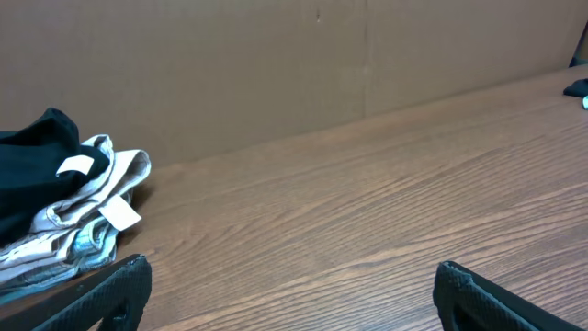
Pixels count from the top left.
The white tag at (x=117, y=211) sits 0.395 m from the camera.
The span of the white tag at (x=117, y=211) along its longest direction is 0.046 m.
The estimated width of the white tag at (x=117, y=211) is 0.033 m.
